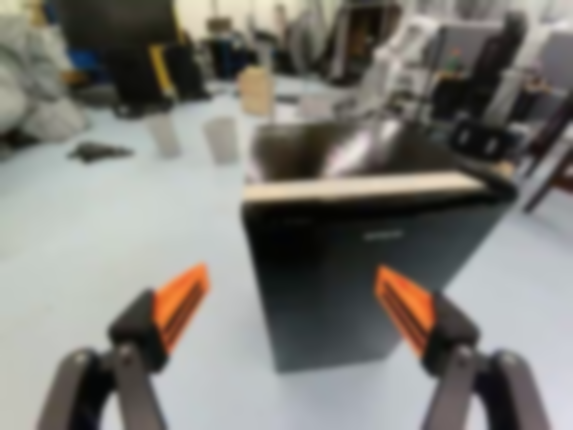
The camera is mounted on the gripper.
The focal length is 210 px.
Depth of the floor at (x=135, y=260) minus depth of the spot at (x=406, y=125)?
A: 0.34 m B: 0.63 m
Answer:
B
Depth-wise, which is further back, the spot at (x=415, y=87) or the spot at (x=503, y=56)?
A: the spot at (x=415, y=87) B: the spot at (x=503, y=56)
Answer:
A
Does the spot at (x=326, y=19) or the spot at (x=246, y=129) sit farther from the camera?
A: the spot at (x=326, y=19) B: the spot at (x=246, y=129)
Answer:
A
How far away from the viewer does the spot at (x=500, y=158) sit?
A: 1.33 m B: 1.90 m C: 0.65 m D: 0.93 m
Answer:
A
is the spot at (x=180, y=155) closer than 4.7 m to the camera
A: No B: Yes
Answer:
B
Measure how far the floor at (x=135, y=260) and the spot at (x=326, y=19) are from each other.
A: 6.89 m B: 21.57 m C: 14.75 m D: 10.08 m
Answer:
A
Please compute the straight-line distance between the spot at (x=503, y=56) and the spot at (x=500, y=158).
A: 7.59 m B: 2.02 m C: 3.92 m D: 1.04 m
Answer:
D
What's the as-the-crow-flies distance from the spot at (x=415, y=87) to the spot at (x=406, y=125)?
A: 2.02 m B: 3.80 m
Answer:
A
